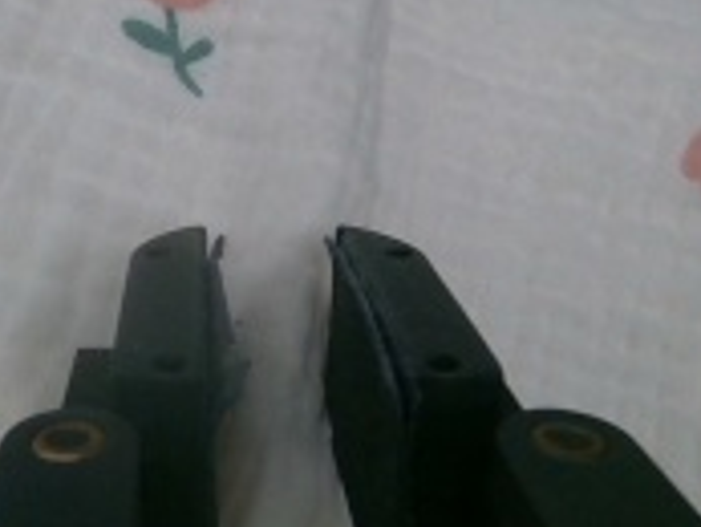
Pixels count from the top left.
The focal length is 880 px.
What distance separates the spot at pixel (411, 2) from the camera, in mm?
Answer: 132 millimeters
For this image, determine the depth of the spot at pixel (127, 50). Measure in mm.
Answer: 108 millimeters
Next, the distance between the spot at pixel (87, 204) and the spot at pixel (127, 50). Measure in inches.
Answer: 1.0 inches
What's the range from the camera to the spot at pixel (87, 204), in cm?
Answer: 9.5 centimeters
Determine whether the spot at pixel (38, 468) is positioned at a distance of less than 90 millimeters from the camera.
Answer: yes
